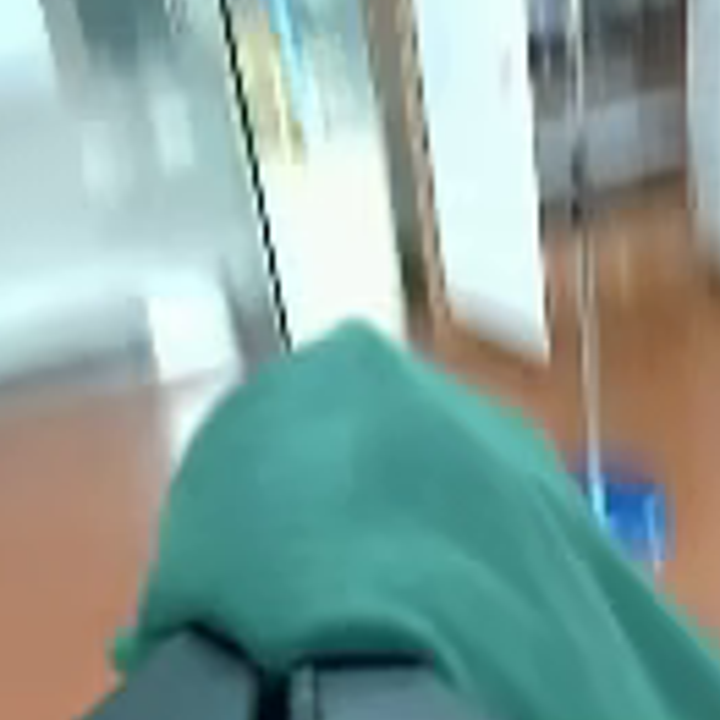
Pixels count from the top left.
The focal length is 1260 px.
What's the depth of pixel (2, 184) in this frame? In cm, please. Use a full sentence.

In camera coordinates, pixel (2, 184) has a depth of 120.0 cm.

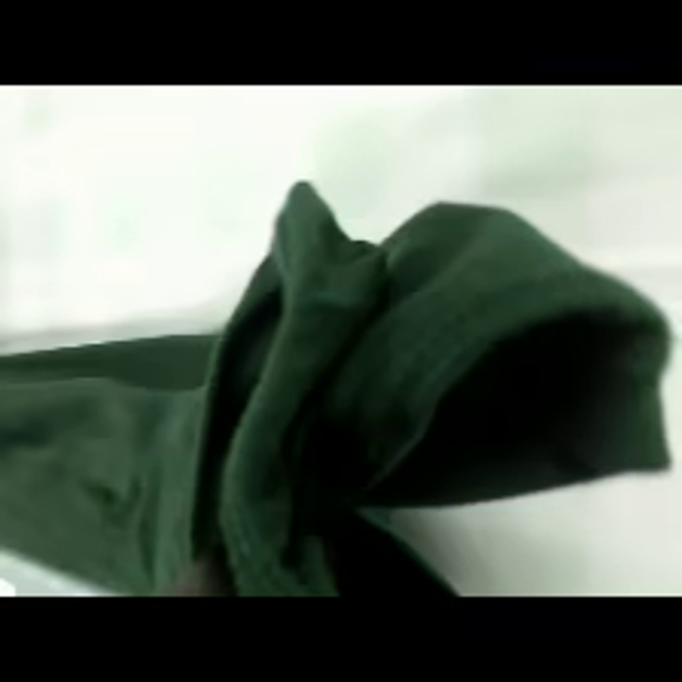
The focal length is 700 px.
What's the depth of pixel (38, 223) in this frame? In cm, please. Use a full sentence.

In camera coordinates, pixel (38, 223) has a depth of 45.0 cm.

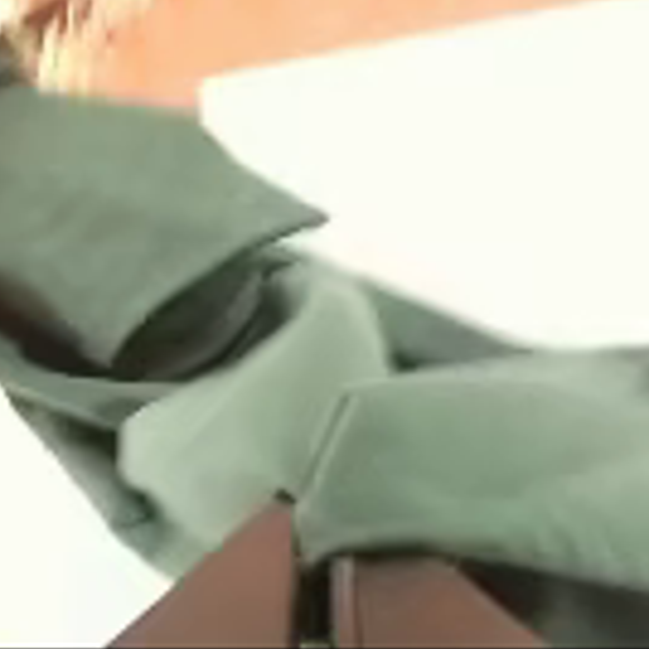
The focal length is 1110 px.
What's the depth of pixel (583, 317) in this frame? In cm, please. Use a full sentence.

In camera coordinates, pixel (583, 317) has a depth of 63.4 cm.

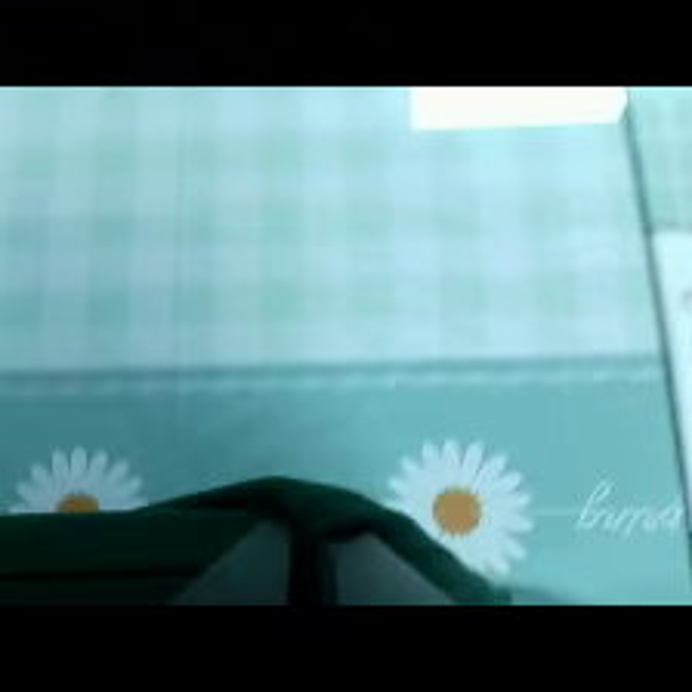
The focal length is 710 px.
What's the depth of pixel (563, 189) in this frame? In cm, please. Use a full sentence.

In camera coordinates, pixel (563, 189) has a depth of 65.3 cm.

